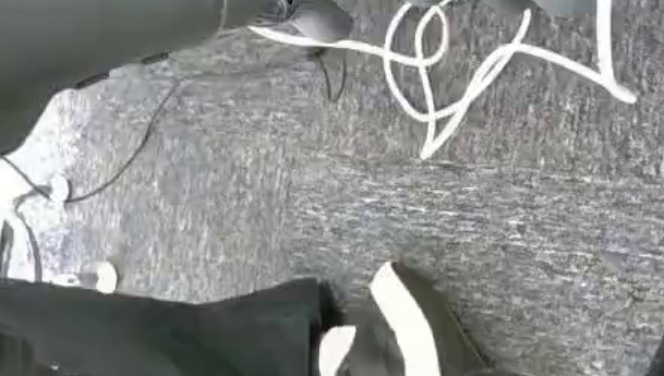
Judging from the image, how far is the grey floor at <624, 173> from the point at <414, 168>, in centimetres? approx 27.9 centimetres
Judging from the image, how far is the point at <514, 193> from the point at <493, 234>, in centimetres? approx 5.6 centimetres
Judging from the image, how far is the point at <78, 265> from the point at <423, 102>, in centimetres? approx 81.9 centimetres
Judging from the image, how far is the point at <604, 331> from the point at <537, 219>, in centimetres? approx 14.6 centimetres
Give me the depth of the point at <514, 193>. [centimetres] The point at <514, 193> sits about 74.9 centimetres away.
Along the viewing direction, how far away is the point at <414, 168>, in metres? Its depth is about 0.849 metres.
